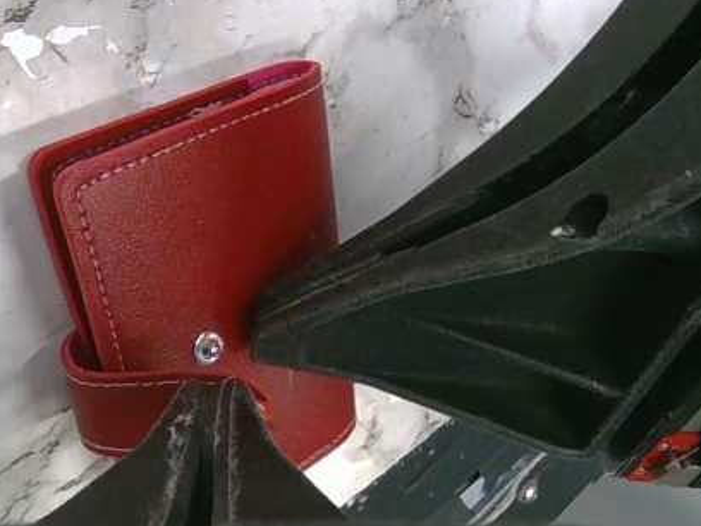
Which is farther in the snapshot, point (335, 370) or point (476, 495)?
point (476, 495)

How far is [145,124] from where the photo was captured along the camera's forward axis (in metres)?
0.16

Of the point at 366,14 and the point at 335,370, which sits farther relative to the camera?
the point at 366,14

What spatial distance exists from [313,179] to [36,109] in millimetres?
66

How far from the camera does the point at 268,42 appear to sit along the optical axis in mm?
182

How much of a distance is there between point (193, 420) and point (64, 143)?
0.07 metres

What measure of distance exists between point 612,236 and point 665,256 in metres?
0.02

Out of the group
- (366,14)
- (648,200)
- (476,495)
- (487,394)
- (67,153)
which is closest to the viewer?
(648,200)

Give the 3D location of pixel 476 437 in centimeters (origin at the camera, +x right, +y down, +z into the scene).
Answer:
(5.2, 7.4, 32.0)

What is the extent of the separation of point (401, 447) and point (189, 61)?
0.17 m

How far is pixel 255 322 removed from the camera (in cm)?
17.9

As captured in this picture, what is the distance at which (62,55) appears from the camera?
14.4 centimetres

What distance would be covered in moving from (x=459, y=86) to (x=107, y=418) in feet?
0.50

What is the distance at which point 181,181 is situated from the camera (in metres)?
0.15

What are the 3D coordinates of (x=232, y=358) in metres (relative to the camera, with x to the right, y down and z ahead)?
(-0.029, 0.023, 0.177)

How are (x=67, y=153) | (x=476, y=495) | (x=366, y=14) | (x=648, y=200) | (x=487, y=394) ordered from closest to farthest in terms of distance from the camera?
(x=648, y=200)
(x=67, y=153)
(x=487, y=394)
(x=366, y=14)
(x=476, y=495)

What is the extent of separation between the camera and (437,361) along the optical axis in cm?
17.1

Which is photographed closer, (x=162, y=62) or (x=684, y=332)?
(x=684, y=332)

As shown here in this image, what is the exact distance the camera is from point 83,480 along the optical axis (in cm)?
17.5

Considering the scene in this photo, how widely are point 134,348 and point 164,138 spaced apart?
45 mm

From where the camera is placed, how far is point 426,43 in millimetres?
227

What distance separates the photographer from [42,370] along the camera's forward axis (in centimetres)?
15.8

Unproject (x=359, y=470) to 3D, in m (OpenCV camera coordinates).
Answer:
(0.003, 0.074, 0.263)
